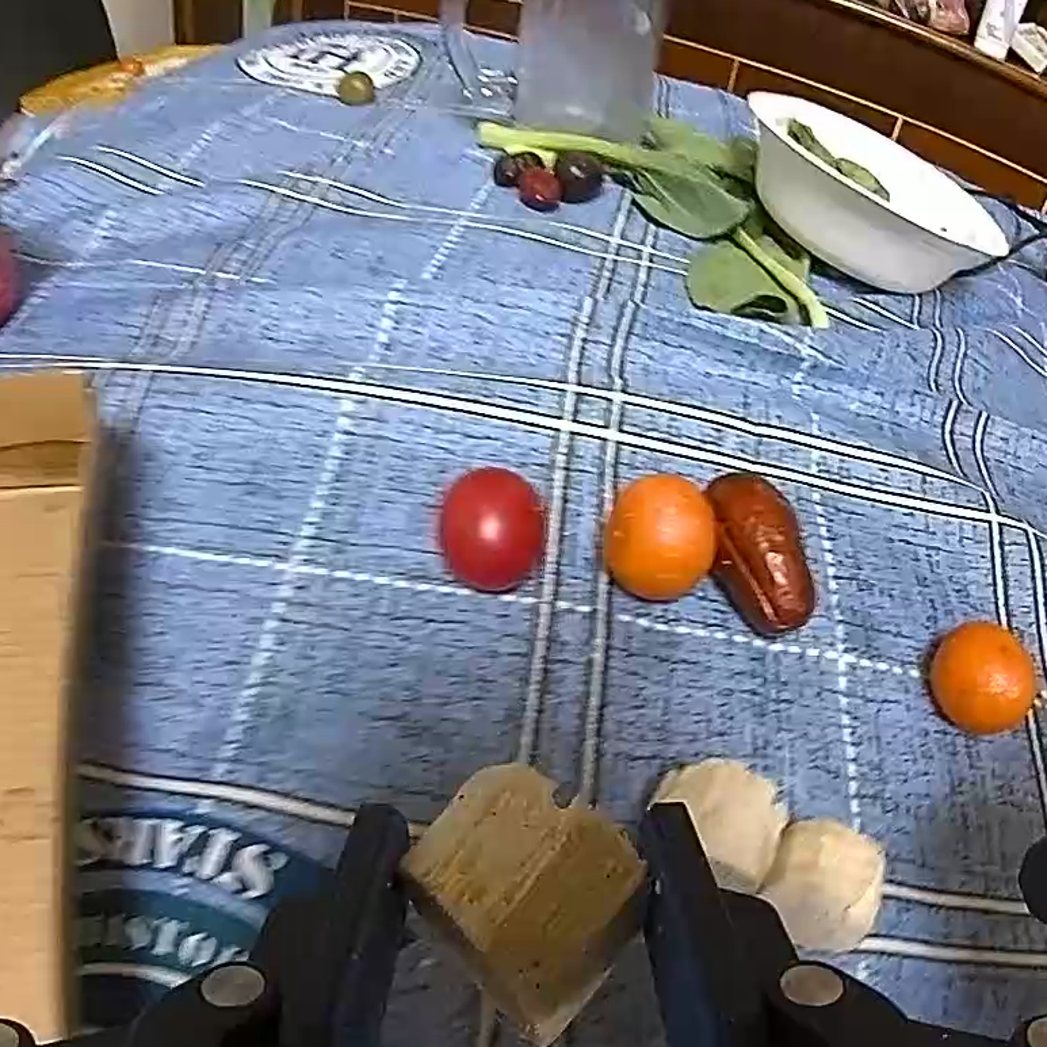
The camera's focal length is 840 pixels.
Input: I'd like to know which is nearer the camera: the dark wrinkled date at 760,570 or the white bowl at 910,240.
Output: Of the white bowl at 910,240 and the dark wrinkled date at 760,570, the one nearer the lens is the dark wrinkled date.
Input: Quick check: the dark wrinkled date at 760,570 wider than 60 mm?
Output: no
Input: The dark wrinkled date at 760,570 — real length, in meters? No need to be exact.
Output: The object referred to as the dark wrinkled date at 760,570 is roughly 0.05 m long.
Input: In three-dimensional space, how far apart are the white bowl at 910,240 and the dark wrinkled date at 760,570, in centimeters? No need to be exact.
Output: distance from the white bowl at 910,240 to the dark wrinkled date at 760,570 is roughly 22 cm
